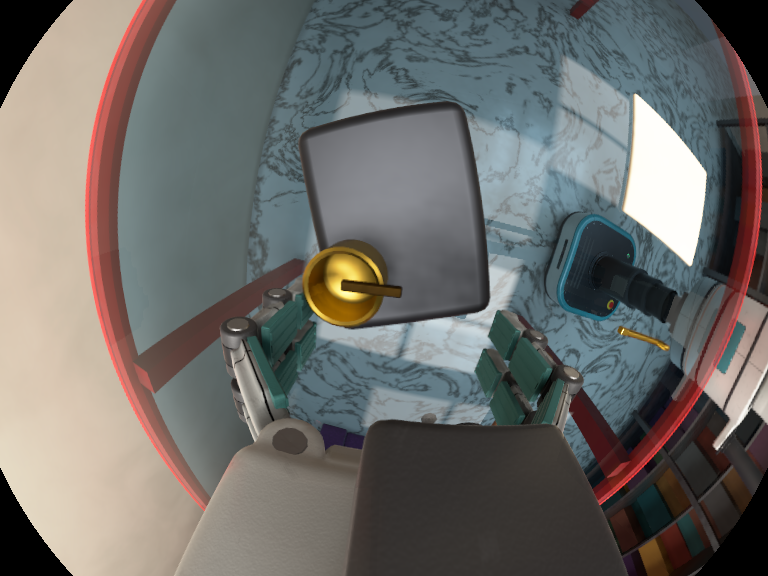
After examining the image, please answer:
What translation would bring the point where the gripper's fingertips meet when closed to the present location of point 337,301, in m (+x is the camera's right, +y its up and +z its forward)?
(-0.038, 0.020, -0.004)

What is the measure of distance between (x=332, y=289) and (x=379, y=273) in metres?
0.043

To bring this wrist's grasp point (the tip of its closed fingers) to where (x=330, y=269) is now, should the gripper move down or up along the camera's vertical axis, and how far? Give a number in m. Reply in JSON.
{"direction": "up", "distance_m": 0.039}

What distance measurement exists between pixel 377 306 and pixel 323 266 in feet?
0.141

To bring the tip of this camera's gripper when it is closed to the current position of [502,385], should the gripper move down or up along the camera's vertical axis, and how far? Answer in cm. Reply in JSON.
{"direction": "down", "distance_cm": 2.4}

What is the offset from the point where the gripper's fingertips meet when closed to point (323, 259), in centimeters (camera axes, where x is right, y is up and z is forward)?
(-4.3, 4.3, -1.8)

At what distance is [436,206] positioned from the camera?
12.9cm

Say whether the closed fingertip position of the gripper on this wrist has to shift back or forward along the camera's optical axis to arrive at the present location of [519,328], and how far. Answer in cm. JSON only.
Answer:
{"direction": "back", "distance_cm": 2.6}

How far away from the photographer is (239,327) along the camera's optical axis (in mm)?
81

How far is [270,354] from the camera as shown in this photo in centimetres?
9.1

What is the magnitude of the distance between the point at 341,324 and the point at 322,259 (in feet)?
0.111

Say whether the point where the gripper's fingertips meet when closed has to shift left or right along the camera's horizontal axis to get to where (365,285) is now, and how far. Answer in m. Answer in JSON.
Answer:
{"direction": "left", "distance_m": 0.020}

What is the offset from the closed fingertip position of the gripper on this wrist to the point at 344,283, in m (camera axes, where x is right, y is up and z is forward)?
(-0.030, 0.030, -0.033)

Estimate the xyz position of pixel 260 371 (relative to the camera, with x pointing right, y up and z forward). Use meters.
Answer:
(-0.036, -0.024, 0.065)

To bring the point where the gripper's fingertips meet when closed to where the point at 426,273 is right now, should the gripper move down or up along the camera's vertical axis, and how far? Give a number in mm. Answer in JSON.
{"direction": "up", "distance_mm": 36}

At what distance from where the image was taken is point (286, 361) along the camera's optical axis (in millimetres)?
113

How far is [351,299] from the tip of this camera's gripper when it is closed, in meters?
0.037

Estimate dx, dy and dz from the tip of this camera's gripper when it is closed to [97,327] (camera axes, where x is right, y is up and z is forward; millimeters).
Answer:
(-810, -82, 232)

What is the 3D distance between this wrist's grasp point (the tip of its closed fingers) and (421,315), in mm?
16

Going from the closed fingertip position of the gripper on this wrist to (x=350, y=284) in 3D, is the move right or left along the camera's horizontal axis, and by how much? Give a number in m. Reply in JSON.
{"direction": "left", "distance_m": 0.027}
